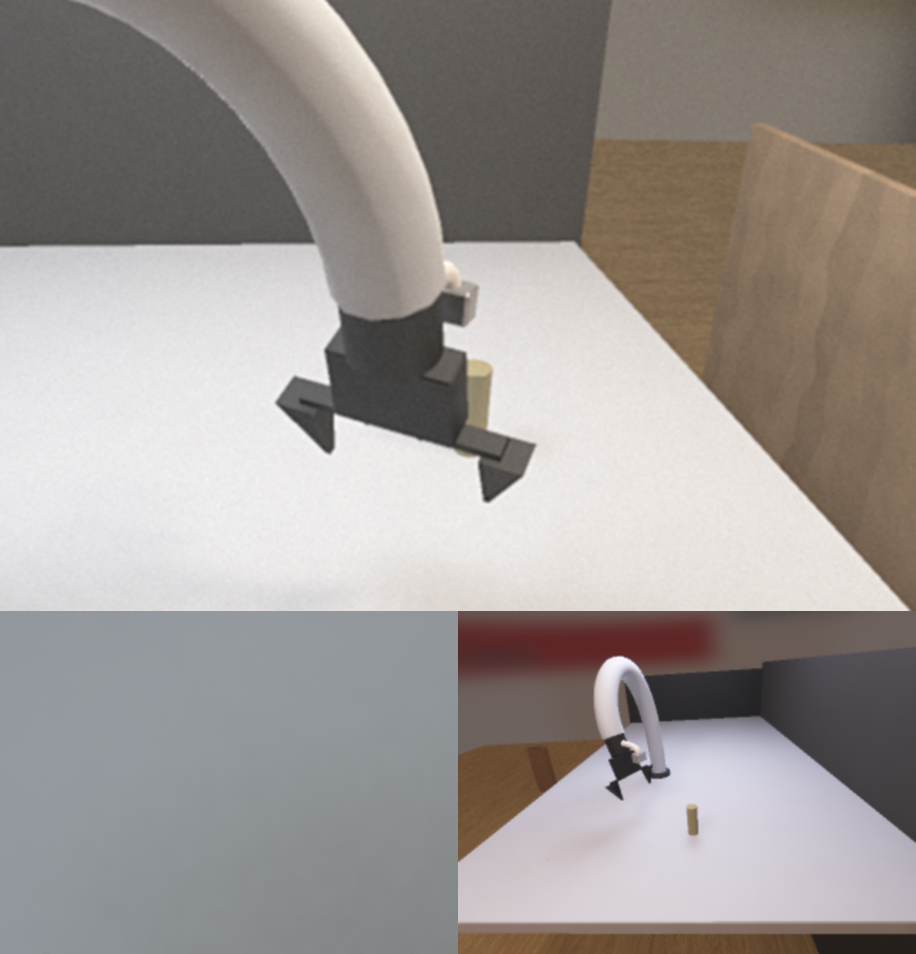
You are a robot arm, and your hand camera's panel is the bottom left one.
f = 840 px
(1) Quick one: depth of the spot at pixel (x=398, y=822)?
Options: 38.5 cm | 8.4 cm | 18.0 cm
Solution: 18.0 cm
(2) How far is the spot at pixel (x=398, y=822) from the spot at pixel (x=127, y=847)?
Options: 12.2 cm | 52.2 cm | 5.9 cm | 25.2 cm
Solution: 5.9 cm
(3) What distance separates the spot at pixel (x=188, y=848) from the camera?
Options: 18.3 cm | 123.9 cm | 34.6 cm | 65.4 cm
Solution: 18.3 cm
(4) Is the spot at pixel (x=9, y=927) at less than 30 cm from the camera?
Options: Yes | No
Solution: Yes
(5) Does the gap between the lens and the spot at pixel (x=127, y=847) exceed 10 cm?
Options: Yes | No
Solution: Yes
